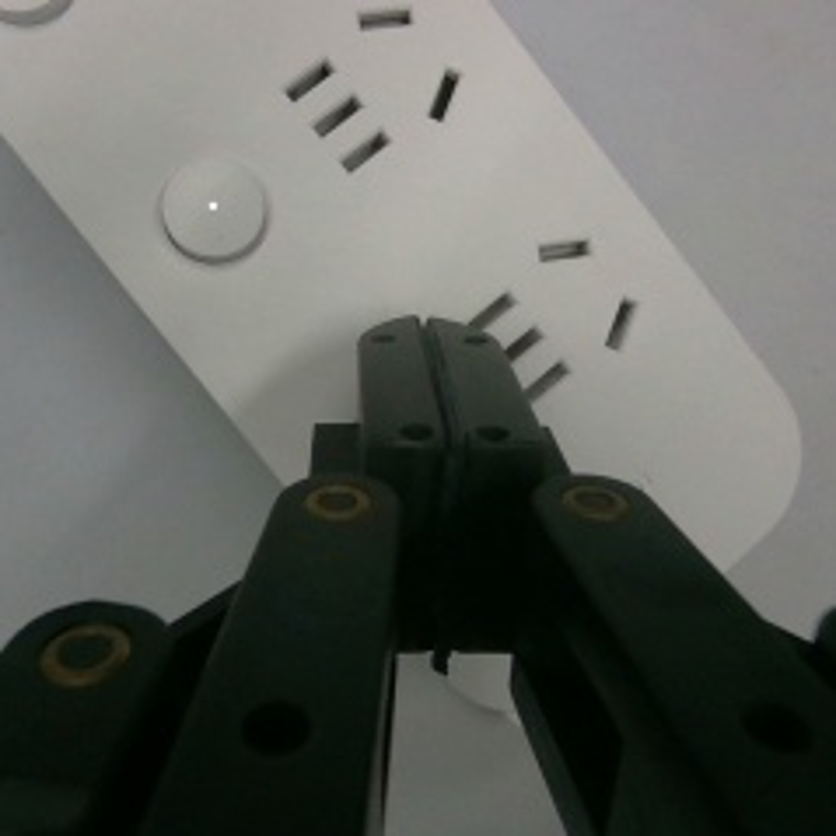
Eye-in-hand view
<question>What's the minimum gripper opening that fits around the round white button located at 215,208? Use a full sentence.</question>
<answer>The span of the round white button located at 215,208 from edge to edge is 1.4 centimetres.</answer>
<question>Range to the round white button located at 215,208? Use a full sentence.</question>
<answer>The range from the camera to the round white button located at 215,208 is 10.5 centimetres.</answer>
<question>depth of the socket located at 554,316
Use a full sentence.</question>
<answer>The socket located at 554,316 appears at a camera distance of 11.1 centimetres.</answer>
